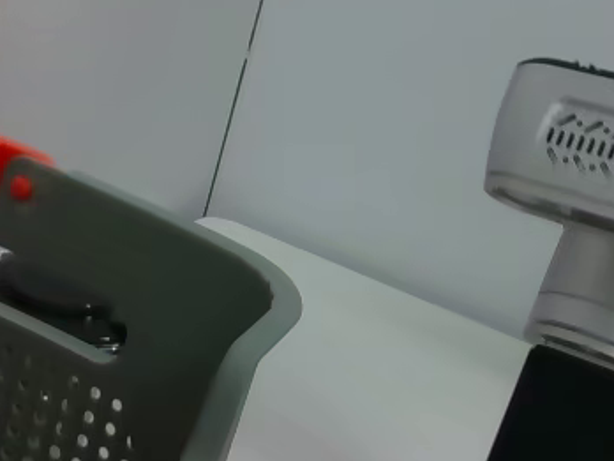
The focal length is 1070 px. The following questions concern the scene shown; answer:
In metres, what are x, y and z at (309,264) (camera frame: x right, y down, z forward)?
(0.002, 0.029, 0.913)

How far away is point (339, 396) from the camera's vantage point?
0.706 meters

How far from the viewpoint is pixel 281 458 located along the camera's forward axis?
2.032 feet

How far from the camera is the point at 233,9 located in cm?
86.5

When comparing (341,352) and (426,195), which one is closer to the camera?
(341,352)

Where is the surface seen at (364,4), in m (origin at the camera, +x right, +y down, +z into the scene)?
(0.047, -0.184, 0.869)

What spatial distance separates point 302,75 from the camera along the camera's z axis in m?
0.904

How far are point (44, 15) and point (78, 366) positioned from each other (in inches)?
11.62

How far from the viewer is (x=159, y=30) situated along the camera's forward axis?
76.7cm

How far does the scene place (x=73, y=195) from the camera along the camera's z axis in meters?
0.392

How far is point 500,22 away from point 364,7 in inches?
4.37

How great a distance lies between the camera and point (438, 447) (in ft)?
2.232

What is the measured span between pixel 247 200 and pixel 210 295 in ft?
1.916

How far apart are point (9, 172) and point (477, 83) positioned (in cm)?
52.6

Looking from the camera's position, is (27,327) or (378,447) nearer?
(27,327)

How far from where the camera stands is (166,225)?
37.9cm

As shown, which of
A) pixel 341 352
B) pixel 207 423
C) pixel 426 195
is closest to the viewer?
pixel 207 423

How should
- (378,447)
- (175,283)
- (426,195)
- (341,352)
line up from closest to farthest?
(175,283)
(378,447)
(341,352)
(426,195)

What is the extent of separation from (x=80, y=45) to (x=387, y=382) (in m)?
0.306

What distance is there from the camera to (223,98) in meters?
0.914

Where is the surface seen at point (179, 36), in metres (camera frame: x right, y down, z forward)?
(-0.095, -0.144, 0.795)

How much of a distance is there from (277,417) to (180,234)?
307 millimetres

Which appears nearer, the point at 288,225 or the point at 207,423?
the point at 207,423
